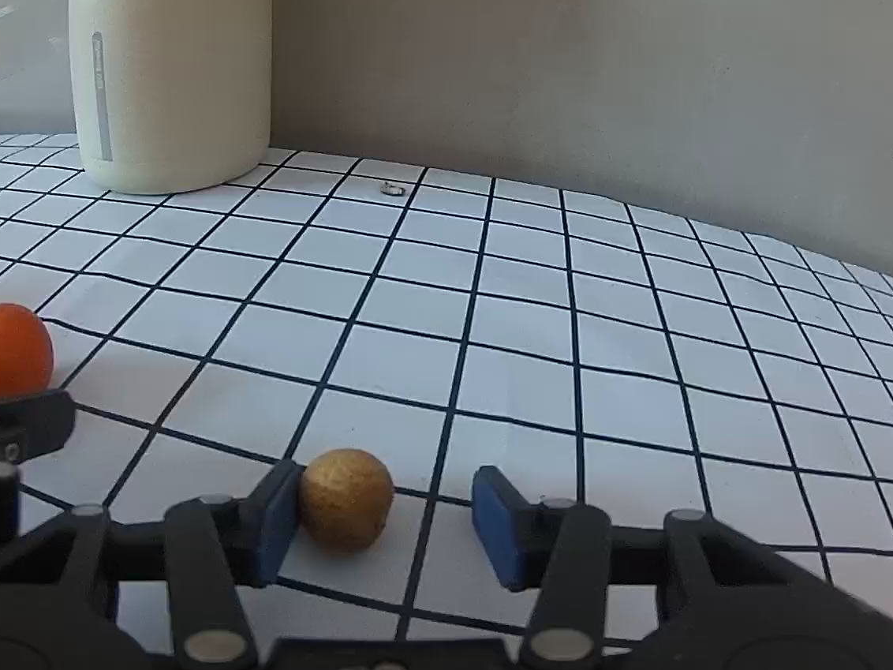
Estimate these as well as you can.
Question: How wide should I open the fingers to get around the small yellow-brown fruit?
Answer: Roughly 2.2 cm

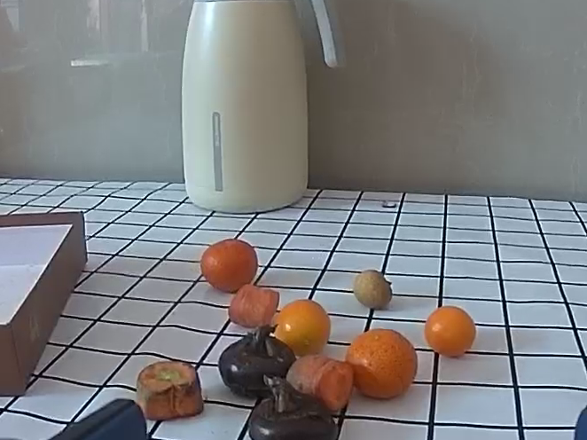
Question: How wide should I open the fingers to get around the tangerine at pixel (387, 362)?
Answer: Roughly 3.6 cm

